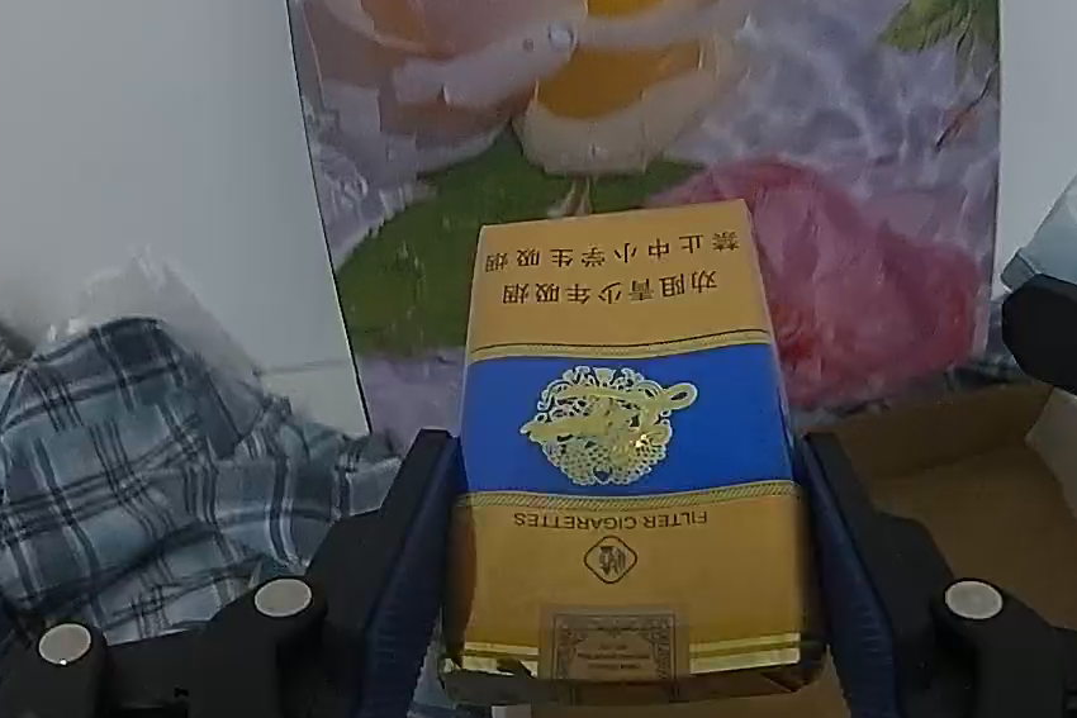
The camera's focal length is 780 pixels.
Jaw opening for the cardboard box @ 631,543?
[1] 7.2 cm
[2] 4.7 cm
[3] 11.0 cm
[4] 16.9 cm
[2]
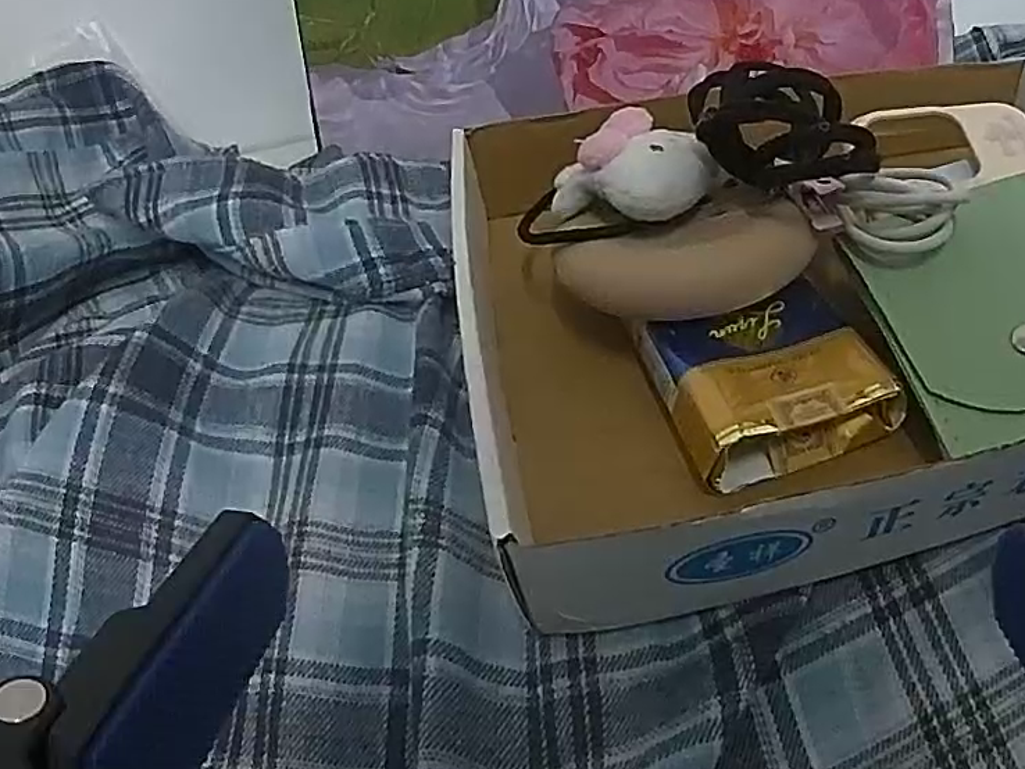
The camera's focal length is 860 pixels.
Jaw opening for the gold packet?
[1] 5.7 cm
[2] 2.8 cm
[3] 2.0 cm
[4] 4.0 cm
[1]
